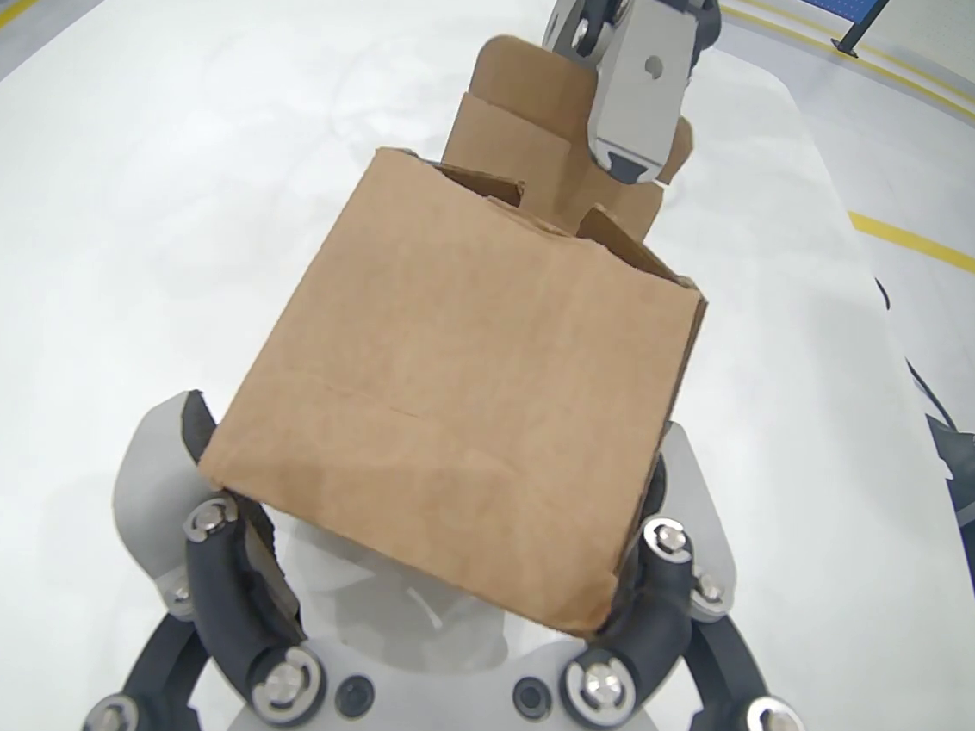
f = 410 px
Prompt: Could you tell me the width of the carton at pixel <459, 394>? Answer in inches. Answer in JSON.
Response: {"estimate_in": 3}

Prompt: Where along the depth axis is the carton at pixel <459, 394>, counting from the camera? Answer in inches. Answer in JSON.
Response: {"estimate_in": 3}

